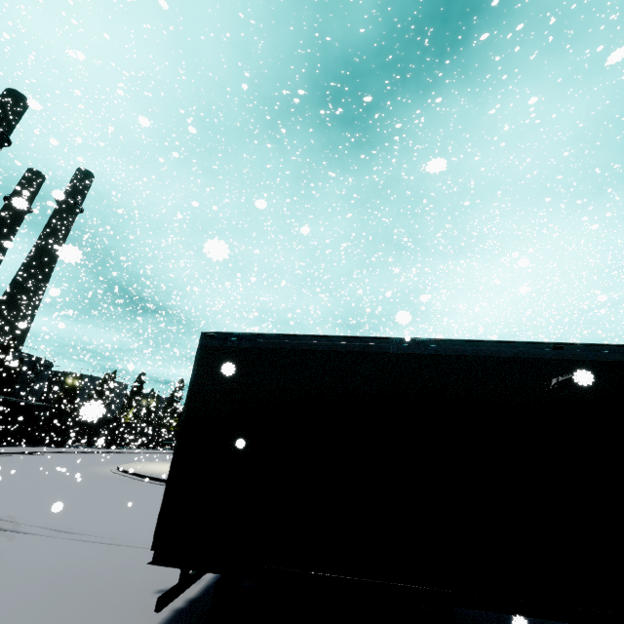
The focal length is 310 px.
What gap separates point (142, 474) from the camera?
19641 mm

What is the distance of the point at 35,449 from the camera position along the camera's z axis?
32656 millimetres

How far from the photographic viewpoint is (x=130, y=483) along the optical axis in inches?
693

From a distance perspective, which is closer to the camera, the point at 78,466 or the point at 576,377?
the point at 576,377

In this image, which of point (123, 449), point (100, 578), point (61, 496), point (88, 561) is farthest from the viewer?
point (123, 449)

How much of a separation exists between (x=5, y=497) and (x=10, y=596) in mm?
10423

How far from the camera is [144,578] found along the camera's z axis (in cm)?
524

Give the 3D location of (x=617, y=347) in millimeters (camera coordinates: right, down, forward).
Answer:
(3946, 459, 4027)

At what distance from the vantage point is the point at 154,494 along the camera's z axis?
575 inches

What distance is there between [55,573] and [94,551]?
47.7 inches

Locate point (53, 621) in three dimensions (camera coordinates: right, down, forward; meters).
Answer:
(-3.18, 3.80, 3.83)

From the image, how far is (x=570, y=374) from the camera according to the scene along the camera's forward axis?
3924mm

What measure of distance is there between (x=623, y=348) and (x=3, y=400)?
48.6 m

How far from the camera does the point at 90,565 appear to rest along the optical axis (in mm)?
5543

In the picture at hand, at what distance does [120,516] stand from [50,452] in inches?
1232

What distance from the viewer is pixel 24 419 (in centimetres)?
3634

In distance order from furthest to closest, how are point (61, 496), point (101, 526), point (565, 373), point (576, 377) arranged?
1. point (61, 496)
2. point (101, 526)
3. point (565, 373)
4. point (576, 377)

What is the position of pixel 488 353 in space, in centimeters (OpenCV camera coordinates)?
(234, 55, 413)

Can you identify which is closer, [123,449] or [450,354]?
[450,354]

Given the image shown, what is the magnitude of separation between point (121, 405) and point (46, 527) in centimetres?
8197

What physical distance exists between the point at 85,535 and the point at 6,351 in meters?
57.1

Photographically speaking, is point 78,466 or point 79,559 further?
point 78,466

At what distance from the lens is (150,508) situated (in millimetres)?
11727
